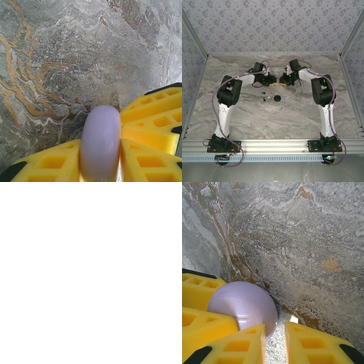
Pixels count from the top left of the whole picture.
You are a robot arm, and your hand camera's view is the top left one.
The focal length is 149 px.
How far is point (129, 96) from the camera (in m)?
0.15
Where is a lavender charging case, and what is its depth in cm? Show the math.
Position in the image: (101, 121)
Edge pixels: (81, 142), (119, 145)
Span in the image = sqrt((119 - 81)^2 + (145 - 142)^2) = 38 px
Physical span: about 2.1 cm
Depth = focal length * physical span / span in the image = 149 * 2.1 / 38 = 8.2 cm
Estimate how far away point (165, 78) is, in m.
0.25
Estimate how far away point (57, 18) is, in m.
0.08
